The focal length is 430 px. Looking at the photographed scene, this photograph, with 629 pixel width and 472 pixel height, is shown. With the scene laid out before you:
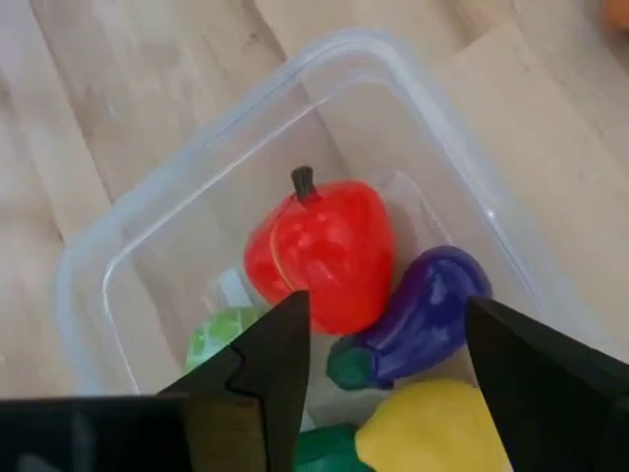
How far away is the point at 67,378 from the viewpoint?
0.276 metres

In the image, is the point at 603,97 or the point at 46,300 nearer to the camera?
the point at 603,97

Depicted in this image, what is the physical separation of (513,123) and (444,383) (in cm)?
10.9

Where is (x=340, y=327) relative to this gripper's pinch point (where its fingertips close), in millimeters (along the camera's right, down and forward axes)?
(-9, 14, 48)

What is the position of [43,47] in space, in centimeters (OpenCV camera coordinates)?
(-18.1, -12.7, 30.0)

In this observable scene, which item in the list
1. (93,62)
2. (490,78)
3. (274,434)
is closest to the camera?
(274,434)

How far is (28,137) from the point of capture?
30.2 cm

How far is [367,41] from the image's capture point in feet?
0.422

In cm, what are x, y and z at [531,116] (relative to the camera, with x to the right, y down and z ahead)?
(9.0, -4.9, 16.9)

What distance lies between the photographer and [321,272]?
0.148 meters

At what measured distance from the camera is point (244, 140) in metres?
0.226

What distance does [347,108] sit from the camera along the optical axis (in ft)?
0.668

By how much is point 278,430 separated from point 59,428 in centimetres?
4.0

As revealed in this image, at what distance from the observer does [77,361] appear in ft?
0.565

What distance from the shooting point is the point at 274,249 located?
148 mm

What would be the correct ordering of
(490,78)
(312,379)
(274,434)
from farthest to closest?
(312,379), (490,78), (274,434)

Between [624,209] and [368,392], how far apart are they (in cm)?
12.9

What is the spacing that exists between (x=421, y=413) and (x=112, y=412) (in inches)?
4.97

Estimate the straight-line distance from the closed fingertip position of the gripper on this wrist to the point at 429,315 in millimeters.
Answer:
51

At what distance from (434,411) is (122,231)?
0.441 feet

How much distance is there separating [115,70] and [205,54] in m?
0.067

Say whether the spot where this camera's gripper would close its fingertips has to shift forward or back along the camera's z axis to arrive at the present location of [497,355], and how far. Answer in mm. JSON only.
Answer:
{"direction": "back", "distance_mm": 20}

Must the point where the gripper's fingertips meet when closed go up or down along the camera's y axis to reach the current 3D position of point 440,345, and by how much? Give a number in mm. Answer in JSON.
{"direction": "down", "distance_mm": 20}

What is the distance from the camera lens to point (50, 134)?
29.3cm

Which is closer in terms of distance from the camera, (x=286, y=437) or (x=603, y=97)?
(x=286, y=437)

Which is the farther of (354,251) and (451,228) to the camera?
(451,228)

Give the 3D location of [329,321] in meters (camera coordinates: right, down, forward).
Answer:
(0.006, 0.031, 0.155)
